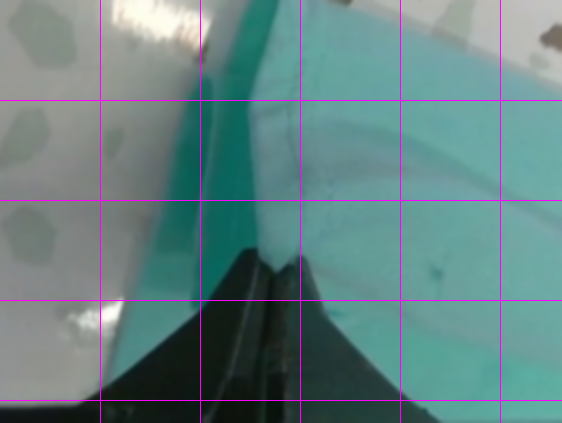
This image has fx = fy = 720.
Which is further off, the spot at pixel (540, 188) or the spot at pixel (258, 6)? the spot at pixel (540, 188)
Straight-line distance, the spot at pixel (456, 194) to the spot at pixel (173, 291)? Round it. about 3 inches
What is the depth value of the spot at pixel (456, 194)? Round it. about 9 inches
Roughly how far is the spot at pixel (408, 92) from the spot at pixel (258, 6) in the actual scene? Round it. about 2 inches
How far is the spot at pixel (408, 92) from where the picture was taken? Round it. about 8 inches
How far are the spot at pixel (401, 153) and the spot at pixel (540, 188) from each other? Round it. about 2 inches
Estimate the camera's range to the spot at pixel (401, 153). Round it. about 8 inches
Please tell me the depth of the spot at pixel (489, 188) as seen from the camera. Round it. about 9 inches
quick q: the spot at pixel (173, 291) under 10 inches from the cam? yes
